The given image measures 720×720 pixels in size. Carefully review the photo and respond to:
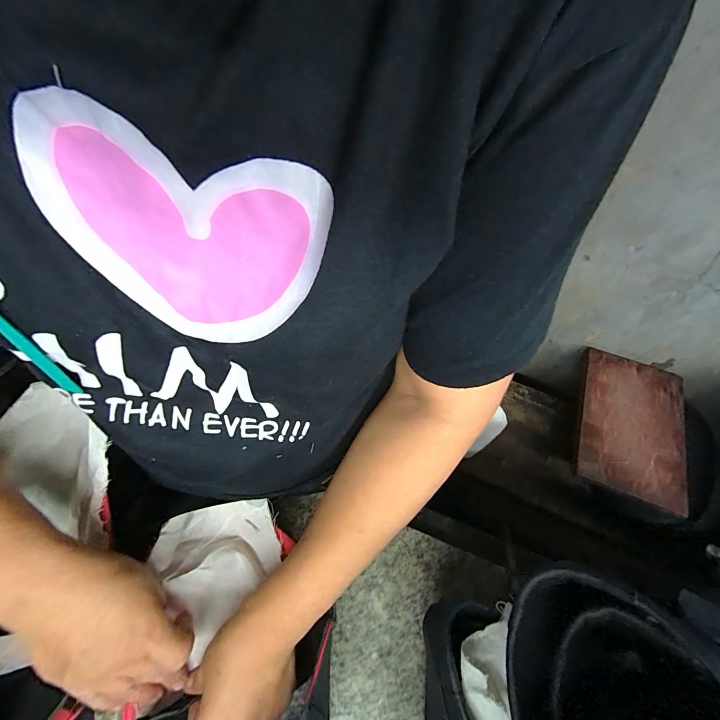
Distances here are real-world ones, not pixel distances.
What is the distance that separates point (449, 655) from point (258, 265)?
288 millimetres

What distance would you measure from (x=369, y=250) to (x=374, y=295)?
0.020 metres

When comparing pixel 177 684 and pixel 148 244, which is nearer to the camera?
pixel 148 244

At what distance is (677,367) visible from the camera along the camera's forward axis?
691mm

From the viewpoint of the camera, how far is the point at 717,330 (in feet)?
1.993

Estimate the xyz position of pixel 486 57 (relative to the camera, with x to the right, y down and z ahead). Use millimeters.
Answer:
(38, -90, 102)

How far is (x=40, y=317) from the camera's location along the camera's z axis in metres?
0.160

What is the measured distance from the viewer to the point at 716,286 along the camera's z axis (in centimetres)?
55.2

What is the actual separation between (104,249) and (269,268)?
75 mm

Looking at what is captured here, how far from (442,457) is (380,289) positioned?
0.147 meters

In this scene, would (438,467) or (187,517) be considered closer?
(438,467)

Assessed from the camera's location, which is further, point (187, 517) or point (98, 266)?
point (187, 517)

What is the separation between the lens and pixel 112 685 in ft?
0.807

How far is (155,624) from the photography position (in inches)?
9.90

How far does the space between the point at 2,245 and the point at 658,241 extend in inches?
29.31

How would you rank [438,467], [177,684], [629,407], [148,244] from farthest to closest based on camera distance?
[629,407] → [177,684] → [438,467] → [148,244]

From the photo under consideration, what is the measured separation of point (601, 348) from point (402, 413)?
2.178 ft

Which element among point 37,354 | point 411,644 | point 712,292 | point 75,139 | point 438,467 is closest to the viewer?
point 75,139

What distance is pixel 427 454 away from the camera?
242mm

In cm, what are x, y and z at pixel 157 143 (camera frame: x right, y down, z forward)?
(-6.6, -7.0, 11.1)

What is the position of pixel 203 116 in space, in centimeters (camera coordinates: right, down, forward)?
(-4.8, -7.4, 10.4)

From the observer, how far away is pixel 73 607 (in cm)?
22.4

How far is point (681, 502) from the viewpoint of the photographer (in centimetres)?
59.2
